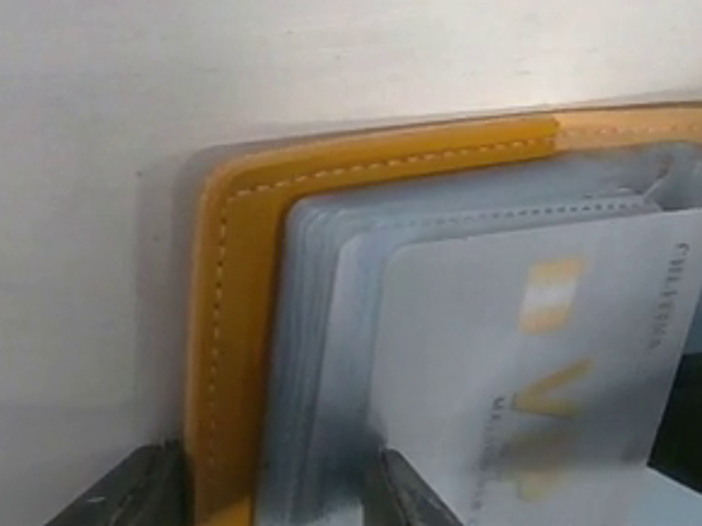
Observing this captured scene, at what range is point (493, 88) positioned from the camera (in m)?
0.149

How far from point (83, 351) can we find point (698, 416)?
103 millimetres

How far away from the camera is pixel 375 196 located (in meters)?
0.138

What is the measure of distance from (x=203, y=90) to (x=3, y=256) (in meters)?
0.031

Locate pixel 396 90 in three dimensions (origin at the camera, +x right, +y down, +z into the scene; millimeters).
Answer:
(6, -22, 141)

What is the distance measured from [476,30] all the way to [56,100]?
57mm

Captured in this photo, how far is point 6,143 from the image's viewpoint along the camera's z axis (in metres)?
0.116

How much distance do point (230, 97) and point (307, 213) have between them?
0.057ft

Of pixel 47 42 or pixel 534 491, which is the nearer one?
pixel 47 42

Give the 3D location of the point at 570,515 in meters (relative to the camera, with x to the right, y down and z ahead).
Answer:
(0.037, 0.043, 0.178)

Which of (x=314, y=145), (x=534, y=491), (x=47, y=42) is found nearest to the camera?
(x=47, y=42)

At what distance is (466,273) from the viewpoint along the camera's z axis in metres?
0.142

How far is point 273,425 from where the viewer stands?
0.145 meters

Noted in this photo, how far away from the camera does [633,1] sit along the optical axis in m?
0.155

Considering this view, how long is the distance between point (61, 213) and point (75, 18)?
2.3 cm

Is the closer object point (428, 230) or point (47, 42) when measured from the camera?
point (47, 42)

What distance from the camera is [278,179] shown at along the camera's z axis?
0.439 feet

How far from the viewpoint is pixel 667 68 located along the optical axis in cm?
16.5

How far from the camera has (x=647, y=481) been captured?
18.4cm

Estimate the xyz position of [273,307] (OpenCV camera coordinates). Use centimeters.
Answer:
(-1.0, 0.6, 13.9)

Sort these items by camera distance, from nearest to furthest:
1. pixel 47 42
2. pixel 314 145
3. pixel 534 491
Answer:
pixel 47 42 → pixel 314 145 → pixel 534 491

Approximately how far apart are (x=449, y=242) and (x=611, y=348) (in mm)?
40
